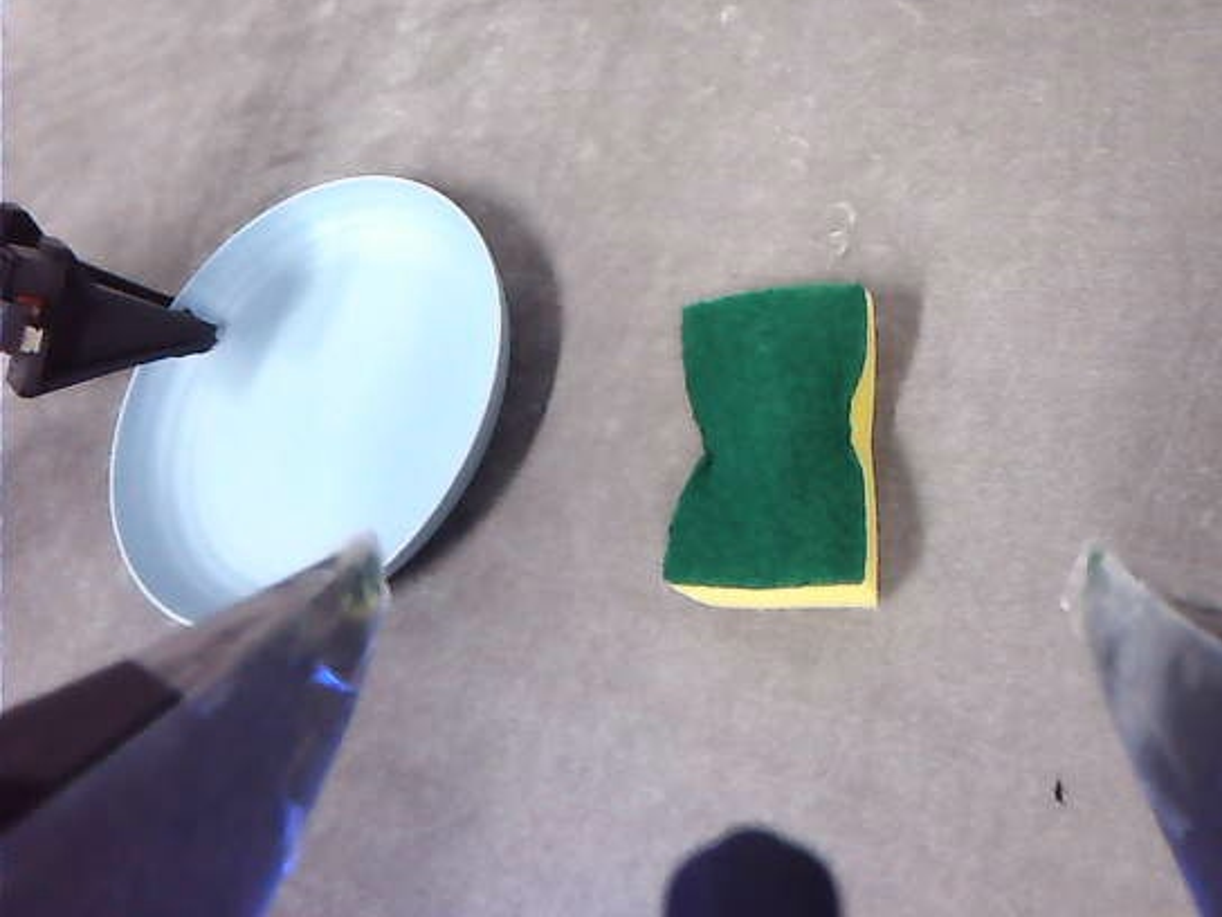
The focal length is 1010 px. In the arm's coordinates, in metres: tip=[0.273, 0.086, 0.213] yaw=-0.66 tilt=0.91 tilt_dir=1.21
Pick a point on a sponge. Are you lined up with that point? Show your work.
Sponge: pixel (776, 432)
Where the gripper would land if lowered straight down: (979, 790)
Gap right in the picture ≈ -0.047 m
Gap up in the picture ≈ 0.101 m
Picture right, in the arm's axes = (cos(yaw), sin(yaw)) = (cos(-0.66), sin(-0.66)) = (0.790, -0.613)
Picture up, in the arm's axes = (-sin(yaw), cos(yaw)) = (0.613, 0.790)
Move = gap right × picture right + gap up × picture up = -0.047 × (0.790, -0.613) + 0.101 × (0.613, 0.790) = (0.025, 0.109) m
Goal = tip + move = (0.273, 0.086) + (0.025, 0.109) = (0.298, 0.195) m
Distance to move = √(0.025² + 0.109²) = 0.112 m
Lined up (within 0.02 m)? 0.112 ≥ 0.02, so no
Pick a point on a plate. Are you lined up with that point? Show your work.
Plate: pixel (317, 403)
Where the gripper would land if lowered straight down: (979, 790)
Gap right in the picture ≈ -0.263 m
Gap up in the picture ≈ 0.161 m
Picture right, in the arm's axes = (cos(yaw), sin(yaw)) = (cos(-0.66), sin(-0.66)) = (0.790, -0.613)
Picture up, in the arm's axes = (-sin(yaw), cos(yaw)) = (0.613, 0.790)
Move = gap right × picture right + gap up × picture up = -0.263 × (0.790, -0.613) + 0.161 × (0.613, 0.790) = (-0.109, 0.288) m
Goal = tip + move = (0.273, 0.086) + (-0.109, 0.288) = (0.164, 0.374) m
Distance to move = √((-0.109)² + 0.288²) = 0.308 m
Lined up (within 0.02 m)? 0.308 ≥ 0.02, so no
